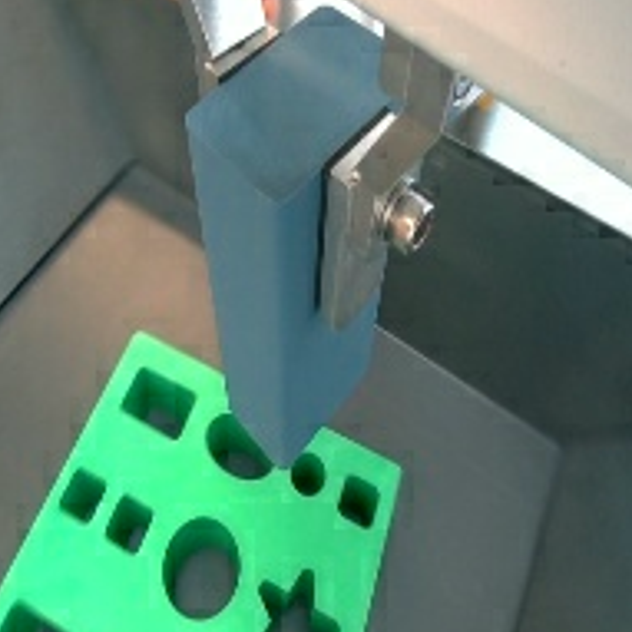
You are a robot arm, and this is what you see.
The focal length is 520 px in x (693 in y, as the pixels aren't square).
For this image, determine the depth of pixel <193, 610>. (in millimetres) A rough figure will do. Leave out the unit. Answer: 369
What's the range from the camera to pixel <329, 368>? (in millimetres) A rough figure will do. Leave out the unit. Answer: 176
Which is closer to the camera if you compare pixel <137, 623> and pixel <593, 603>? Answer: pixel <137, 623>
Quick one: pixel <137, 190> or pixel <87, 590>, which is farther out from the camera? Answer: pixel <137, 190>
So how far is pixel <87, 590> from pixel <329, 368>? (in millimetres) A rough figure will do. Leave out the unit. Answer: 249
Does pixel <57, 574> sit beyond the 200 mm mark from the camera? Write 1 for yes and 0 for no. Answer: 1
